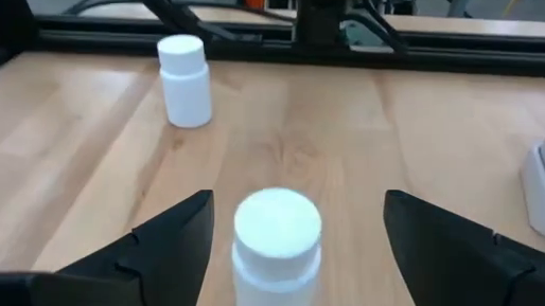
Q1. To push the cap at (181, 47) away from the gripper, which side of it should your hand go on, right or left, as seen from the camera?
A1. right

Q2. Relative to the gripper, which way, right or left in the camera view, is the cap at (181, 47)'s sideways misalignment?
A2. left

